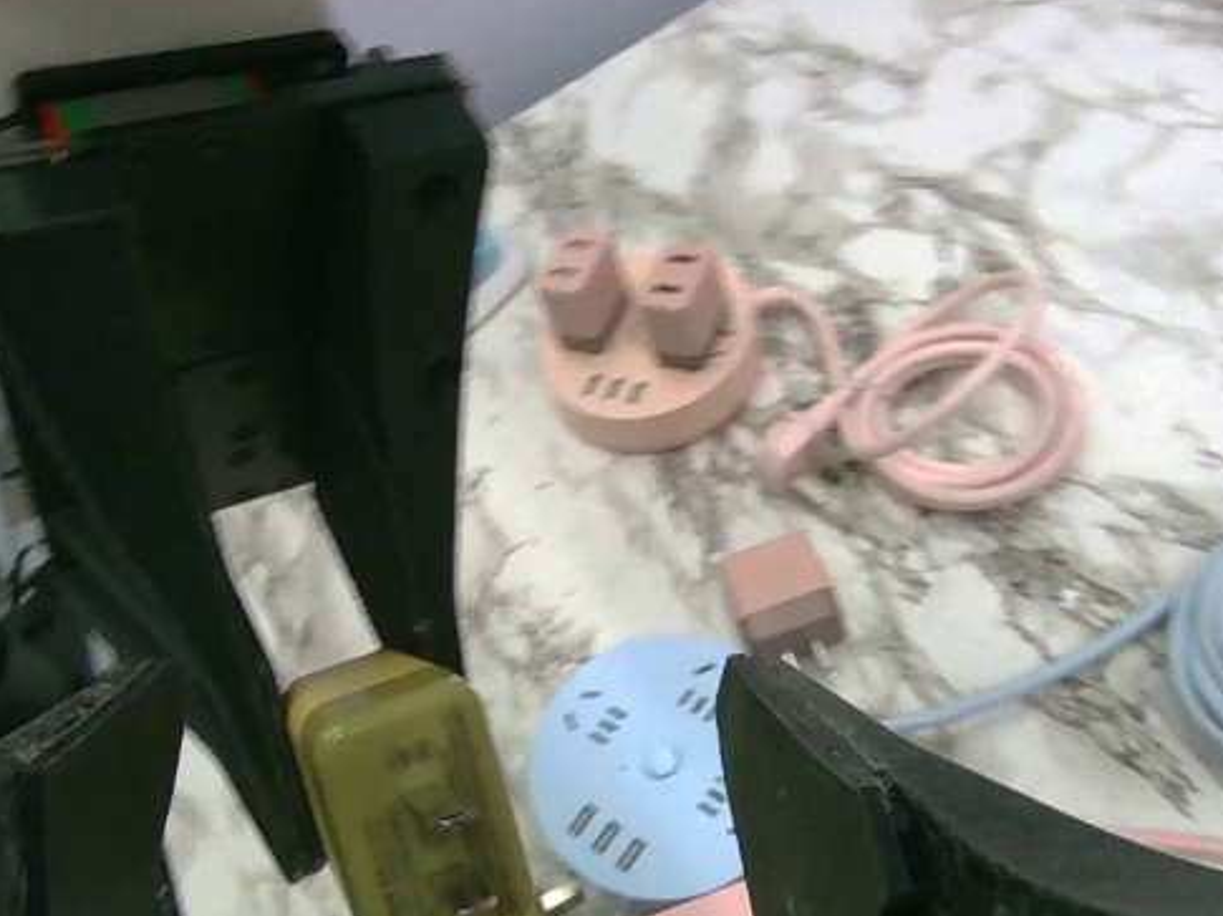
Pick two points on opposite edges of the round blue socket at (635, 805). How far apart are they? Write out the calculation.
True span ≈ 10.5 cm
Edges: (628, 643), (640, 902)
Apparent span = √((640 - 628)² + (902 - 643)²) = 259 px
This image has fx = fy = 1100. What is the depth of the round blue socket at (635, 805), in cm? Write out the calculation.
Distance = focal length · true span / apparent span = 1100 · 10.5 / 259 = 44.6 cm
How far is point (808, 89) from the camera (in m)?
0.635
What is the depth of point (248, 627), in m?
0.180
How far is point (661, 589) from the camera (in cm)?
50.0
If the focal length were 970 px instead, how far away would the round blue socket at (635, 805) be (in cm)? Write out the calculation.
Distance = focal length · true span / apparent span = 970 · 10.5 / 259 = 39.3 cm
